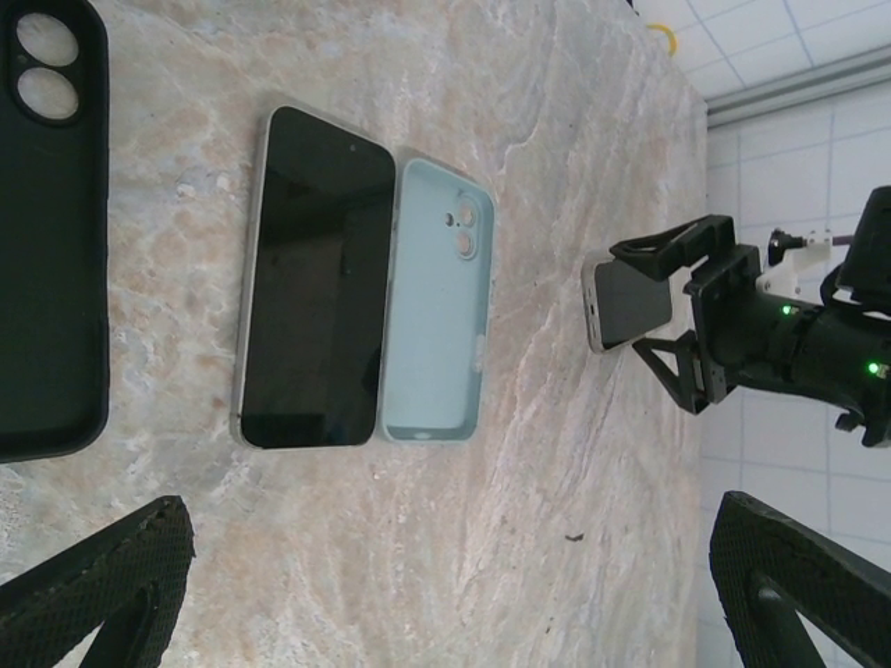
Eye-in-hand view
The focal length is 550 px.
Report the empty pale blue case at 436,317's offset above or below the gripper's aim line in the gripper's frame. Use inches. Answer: Down by 2.3 in.
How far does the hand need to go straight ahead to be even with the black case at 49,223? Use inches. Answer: 4.0 in.
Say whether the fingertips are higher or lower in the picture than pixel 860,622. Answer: Higher.
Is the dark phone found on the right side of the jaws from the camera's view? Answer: No.
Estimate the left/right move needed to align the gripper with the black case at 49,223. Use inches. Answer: Left by 5.1 in.
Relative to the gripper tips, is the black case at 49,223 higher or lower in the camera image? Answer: Higher.
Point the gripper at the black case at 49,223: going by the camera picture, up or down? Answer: Up.
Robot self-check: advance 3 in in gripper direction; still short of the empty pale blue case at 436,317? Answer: Yes.
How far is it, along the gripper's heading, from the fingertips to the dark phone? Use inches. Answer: 6.1 in.
